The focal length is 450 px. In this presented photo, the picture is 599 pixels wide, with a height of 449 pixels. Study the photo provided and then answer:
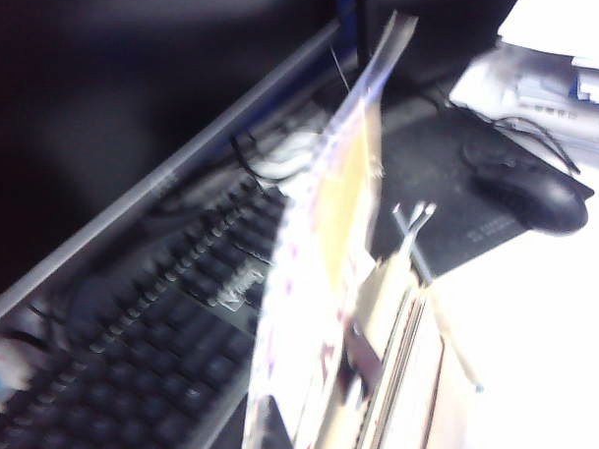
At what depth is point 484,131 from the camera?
22.29 inches

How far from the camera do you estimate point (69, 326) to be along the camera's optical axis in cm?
36.4

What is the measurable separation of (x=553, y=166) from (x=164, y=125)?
435mm

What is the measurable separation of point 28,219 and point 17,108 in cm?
6.2

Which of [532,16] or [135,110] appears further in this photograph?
[532,16]

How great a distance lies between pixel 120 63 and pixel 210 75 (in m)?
0.09

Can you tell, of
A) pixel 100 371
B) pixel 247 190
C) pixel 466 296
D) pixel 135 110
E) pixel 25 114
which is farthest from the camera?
pixel 247 190

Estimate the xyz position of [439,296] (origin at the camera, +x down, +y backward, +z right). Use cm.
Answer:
(6.5, -40.4, 12.6)

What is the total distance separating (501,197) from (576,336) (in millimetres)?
163

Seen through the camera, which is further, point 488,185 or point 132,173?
point 488,185

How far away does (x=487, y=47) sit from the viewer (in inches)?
25.95

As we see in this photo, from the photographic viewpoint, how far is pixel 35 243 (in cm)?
26.3

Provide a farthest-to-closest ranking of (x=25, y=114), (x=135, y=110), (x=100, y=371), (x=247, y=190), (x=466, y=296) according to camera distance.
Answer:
(x=247, y=190) → (x=466, y=296) → (x=100, y=371) → (x=135, y=110) → (x=25, y=114)

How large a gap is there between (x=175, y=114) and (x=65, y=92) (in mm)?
89

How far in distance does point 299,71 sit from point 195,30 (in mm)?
158

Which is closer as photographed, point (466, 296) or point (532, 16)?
point (466, 296)

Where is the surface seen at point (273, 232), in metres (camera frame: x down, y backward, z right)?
(0.007, -0.414, -0.024)

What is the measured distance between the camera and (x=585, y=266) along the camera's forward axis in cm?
41.2

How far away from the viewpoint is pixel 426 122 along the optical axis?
23.42 inches

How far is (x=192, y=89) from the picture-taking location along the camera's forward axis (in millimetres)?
342

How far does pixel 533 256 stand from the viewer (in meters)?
0.43

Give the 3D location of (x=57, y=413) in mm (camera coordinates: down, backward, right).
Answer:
(130, -310, -166)

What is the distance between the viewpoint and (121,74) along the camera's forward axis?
0.929 ft
